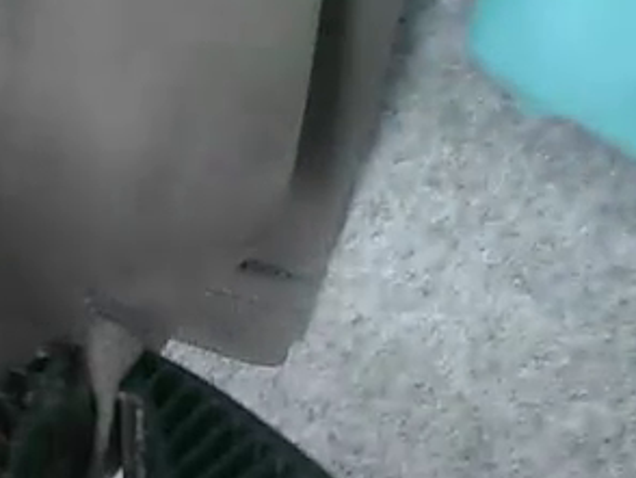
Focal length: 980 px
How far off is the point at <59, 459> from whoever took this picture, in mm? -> Approx. 119 millimetres
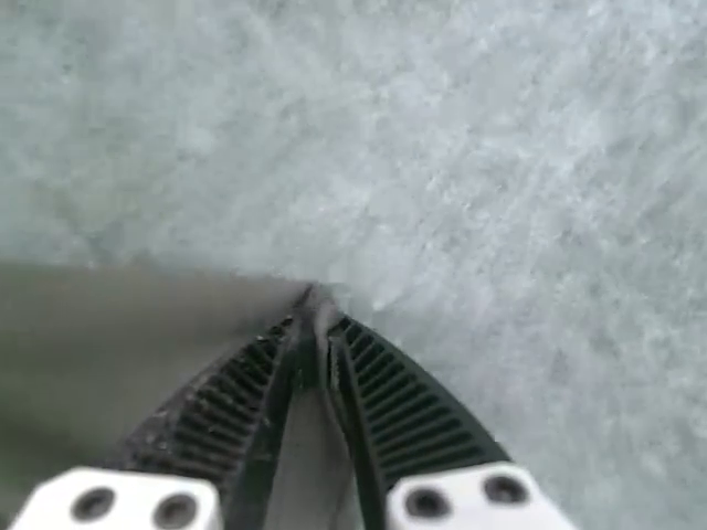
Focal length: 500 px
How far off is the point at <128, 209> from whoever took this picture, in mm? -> Approx. 118 millimetres
